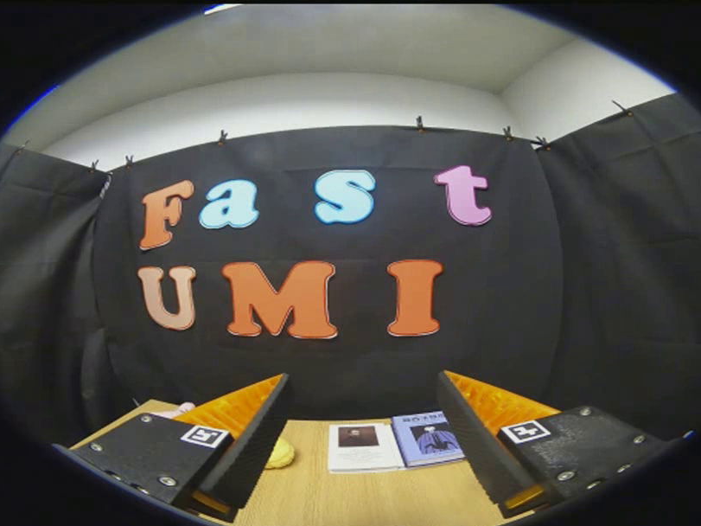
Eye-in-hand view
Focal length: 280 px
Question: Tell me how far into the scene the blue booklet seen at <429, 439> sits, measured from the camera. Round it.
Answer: 0.57 metres

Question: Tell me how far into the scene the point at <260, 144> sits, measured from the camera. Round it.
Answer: 0.95 metres

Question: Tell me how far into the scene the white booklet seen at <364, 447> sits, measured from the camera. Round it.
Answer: 0.62 metres

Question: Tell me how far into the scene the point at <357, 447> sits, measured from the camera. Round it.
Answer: 0.62 metres

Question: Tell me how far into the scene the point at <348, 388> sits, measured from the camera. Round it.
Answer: 0.85 metres

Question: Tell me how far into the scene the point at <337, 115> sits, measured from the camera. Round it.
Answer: 1.62 metres

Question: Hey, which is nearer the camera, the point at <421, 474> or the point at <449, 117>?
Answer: The point at <421, 474>

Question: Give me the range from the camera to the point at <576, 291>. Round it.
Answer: 0.81 metres

